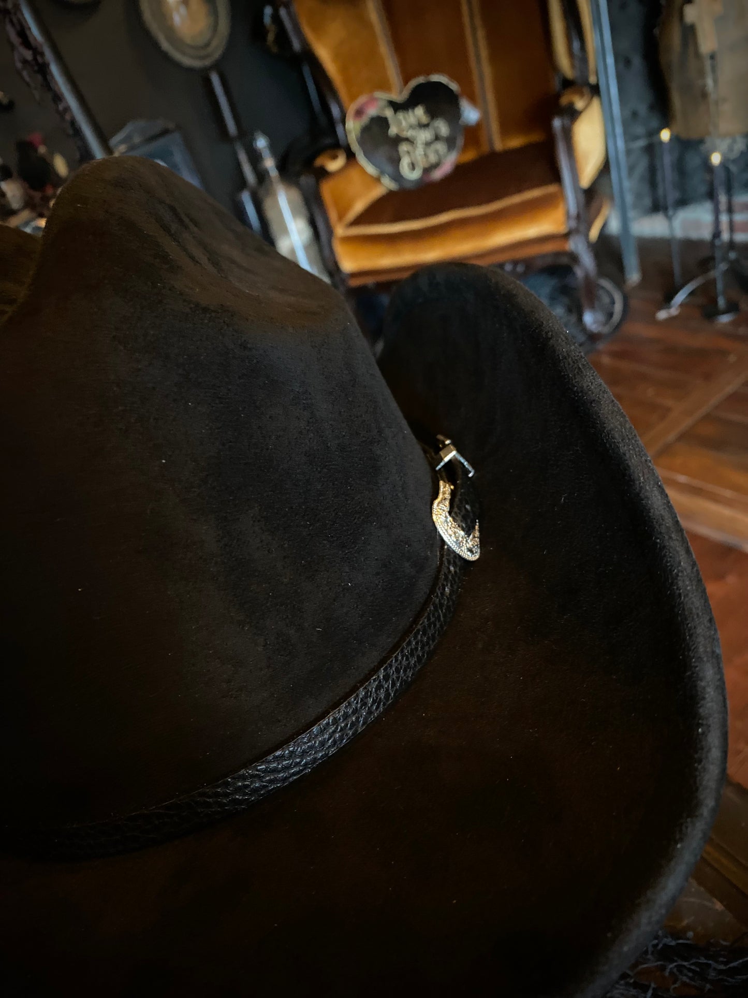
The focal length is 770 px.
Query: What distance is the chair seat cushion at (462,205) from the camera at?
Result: Roughly 171.4 cm from the viewpoint.
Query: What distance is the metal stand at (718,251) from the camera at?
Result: Roughly 164.9 cm from the viewpoint.
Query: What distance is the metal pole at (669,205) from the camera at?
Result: Roughly 173.7 cm from the viewpoint.
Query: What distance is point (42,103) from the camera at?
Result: Roughly 171.7 cm from the viewpoint.
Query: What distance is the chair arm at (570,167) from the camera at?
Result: Roughly 160.8 cm from the viewpoint.
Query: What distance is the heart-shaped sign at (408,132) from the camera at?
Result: Roughly 180.2 cm from the viewpoint.
